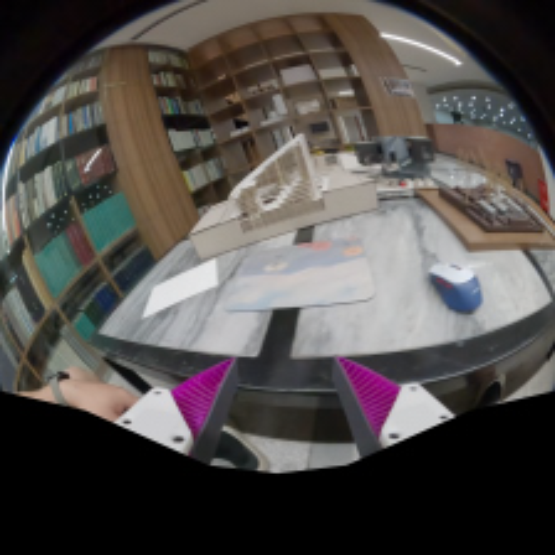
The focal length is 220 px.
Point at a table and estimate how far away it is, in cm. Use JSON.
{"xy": [400, 296], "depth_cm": 28.1}
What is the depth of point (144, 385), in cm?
49.1
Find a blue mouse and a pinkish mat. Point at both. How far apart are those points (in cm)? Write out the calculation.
Blue mouse: pixel (457, 288), depth ≈ 21.2 cm
Pinkish mat: pixel (298, 276), depth ≈ 39.6 cm
Difference in the image plane ≈ 20.1 cm
Depth difference = 39.6 - 21.2 = 18.4 cm
Total distance = √(difference in the image plane² + depth difference²) = √(20.1² + 18.4²) = 27.3 cm
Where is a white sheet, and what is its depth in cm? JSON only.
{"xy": [182, 291], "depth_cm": 48.2}
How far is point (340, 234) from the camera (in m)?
0.49
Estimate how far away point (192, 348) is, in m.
0.31
